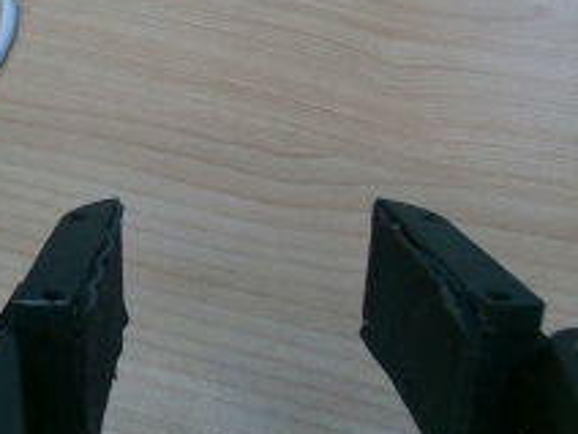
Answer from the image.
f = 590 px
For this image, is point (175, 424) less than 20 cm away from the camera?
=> Yes.
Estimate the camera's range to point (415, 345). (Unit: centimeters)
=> Around 8.7 cm.
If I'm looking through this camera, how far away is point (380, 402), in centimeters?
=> Around 13.8 cm.
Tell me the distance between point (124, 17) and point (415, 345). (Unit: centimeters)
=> Around 17.2 cm.
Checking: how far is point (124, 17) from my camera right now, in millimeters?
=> Around 210 mm.
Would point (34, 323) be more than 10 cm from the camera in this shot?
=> No.
